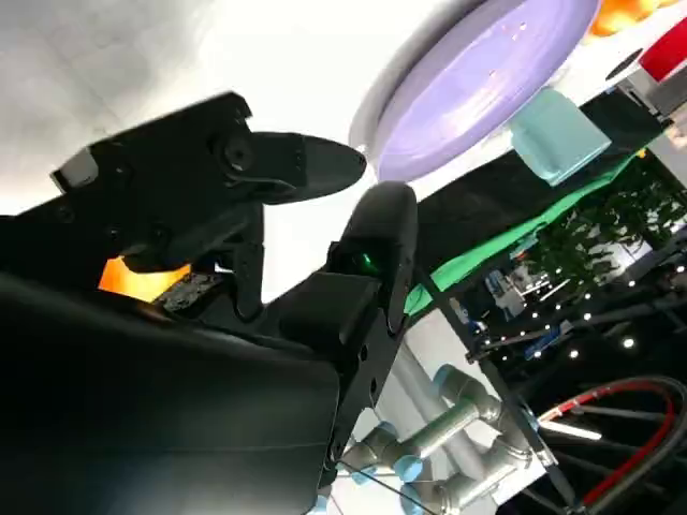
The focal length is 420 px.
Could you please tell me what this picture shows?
A black robotic gripper is at the edge of a light purple dish on a white surface, with a cluttered indoor space behind it.
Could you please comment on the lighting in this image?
The white surface is brightly lit and looks overexposed in places, while much of the background is dark.
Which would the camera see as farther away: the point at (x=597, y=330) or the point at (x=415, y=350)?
The point at (x=597, y=330) sits farther back.
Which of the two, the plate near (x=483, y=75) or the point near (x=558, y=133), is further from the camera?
The more distant is the point near (x=558, y=133).
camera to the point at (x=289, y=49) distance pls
Close to 0.193 m.
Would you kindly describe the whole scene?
A black two-fingered gripper reaches over a white surface towards a shallow lavender dish, with a pale teal item and some orange and red things nearby. Beyond the surface there is a strip of bright green, a jointed silver robot arm with light blue caps, and leafy greenery. The view is tilted, and a red-and-black curved object like a wheel sits near small lights in the dark background.
